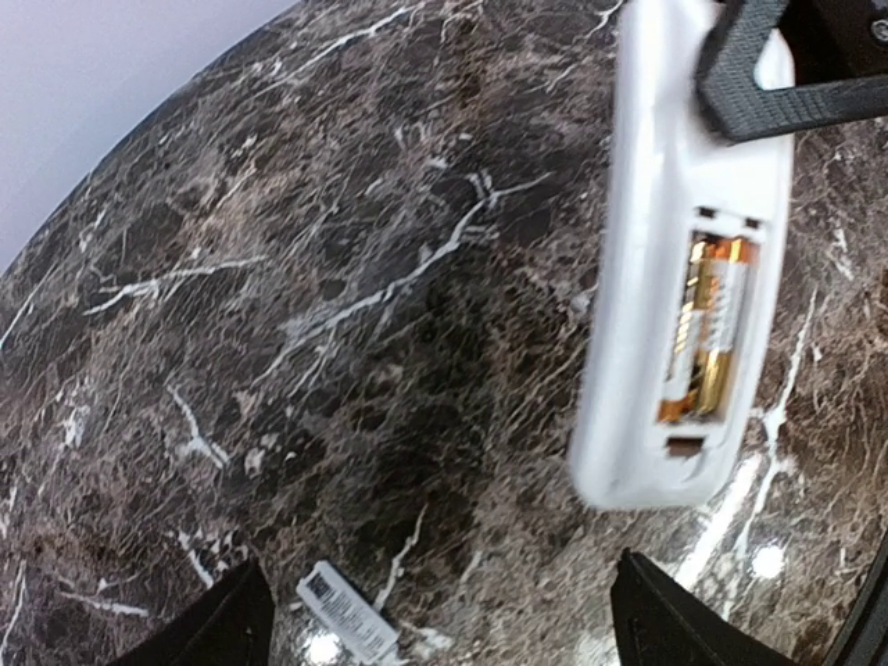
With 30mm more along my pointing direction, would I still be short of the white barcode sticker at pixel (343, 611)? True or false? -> True
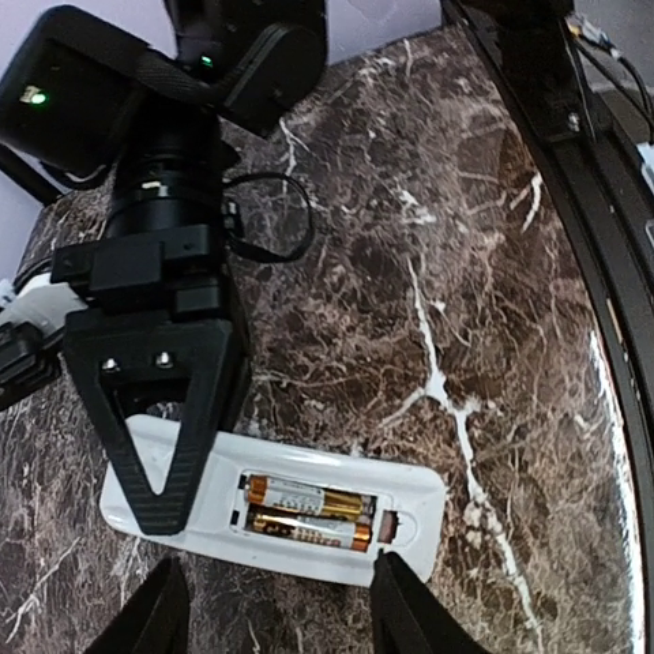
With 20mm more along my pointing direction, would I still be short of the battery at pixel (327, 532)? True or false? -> True
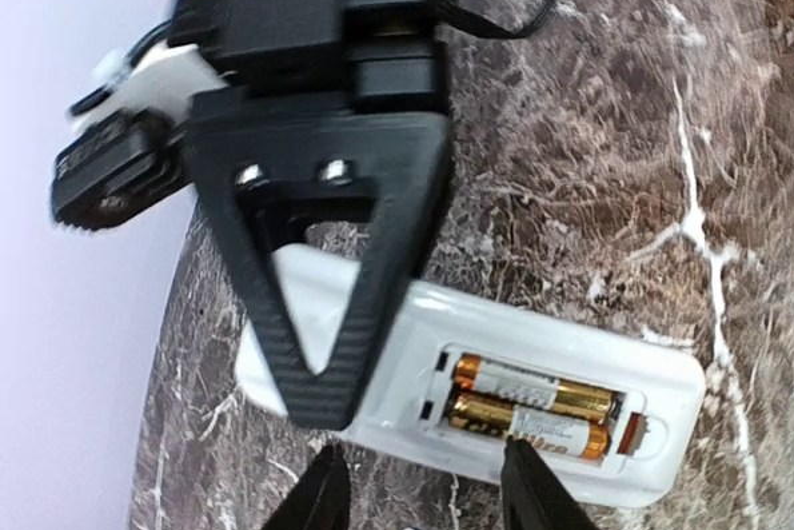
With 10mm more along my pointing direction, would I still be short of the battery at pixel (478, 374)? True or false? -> True
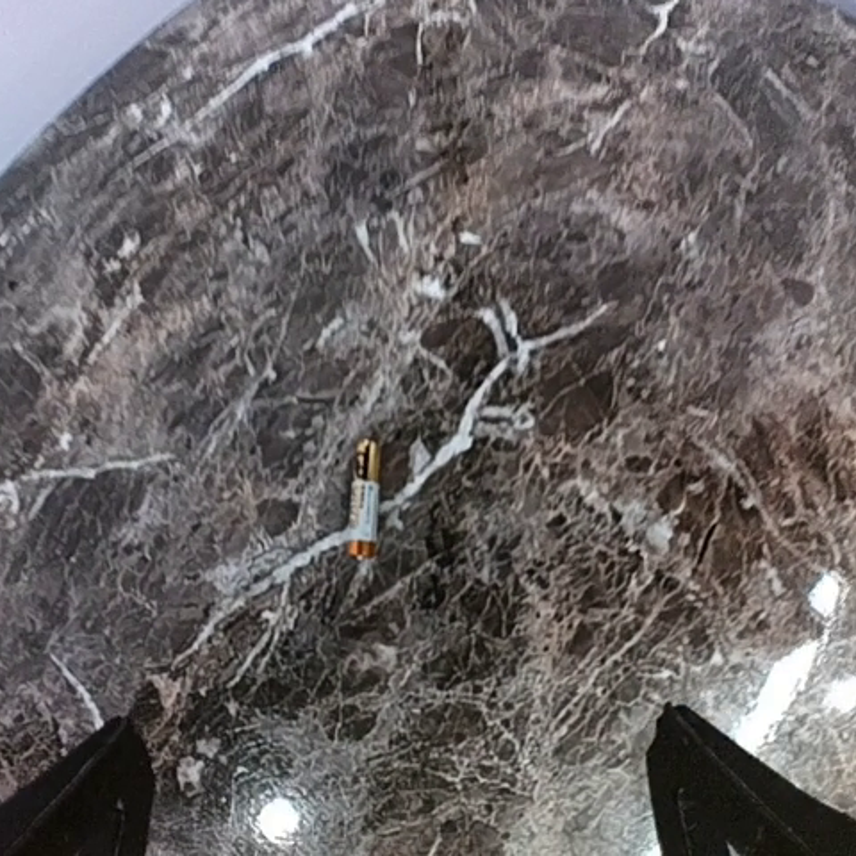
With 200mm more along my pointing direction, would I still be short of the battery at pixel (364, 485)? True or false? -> False
